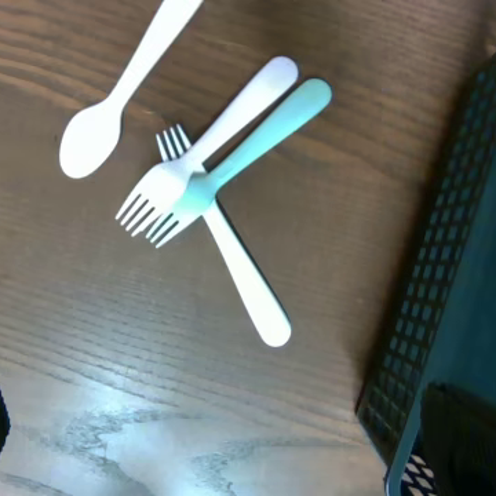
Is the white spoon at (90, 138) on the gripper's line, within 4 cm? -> no
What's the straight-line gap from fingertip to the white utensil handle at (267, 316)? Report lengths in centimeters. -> 21
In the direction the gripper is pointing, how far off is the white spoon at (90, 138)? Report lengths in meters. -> 0.23
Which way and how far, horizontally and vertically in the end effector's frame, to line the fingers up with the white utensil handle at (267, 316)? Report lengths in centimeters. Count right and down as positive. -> (4, 10)
